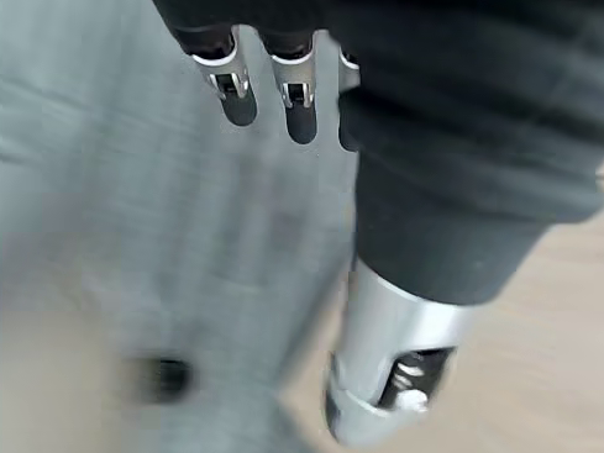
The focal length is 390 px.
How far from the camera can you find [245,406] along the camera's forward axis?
0.643m

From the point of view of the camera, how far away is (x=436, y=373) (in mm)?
121

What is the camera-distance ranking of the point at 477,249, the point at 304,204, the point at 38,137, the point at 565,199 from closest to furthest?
the point at 565,199, the point at 477,249, the point at 38,137, the point at 304,204

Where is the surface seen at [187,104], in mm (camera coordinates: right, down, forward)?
(-173, -185, 601)

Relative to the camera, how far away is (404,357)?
0.381 feet

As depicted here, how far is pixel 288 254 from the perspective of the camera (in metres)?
0.667

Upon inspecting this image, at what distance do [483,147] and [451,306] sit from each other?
0.166 feet

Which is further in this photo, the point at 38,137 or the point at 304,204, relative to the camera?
the point at 304,204

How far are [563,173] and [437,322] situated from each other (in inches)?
2.21

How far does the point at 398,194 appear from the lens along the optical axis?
0.082 metres

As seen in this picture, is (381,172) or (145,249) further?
(145,249)

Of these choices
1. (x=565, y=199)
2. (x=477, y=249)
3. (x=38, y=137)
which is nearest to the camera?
(x=565, y=199)

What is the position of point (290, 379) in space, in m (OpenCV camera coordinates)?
(-0.020, 0.267, 0.675)

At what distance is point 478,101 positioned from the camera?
5.7 centimetres

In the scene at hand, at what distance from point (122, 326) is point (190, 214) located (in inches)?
7.41

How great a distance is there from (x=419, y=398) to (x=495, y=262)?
2.71 inches

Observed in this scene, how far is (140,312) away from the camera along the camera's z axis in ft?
1.917

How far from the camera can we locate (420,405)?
0.427ft

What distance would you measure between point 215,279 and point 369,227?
1.823 ft

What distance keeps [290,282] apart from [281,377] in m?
0.165

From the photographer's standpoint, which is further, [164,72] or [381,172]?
[164,72]

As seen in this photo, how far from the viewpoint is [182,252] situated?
603 mm

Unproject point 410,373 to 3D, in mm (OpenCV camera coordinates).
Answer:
(35, 47, 121)
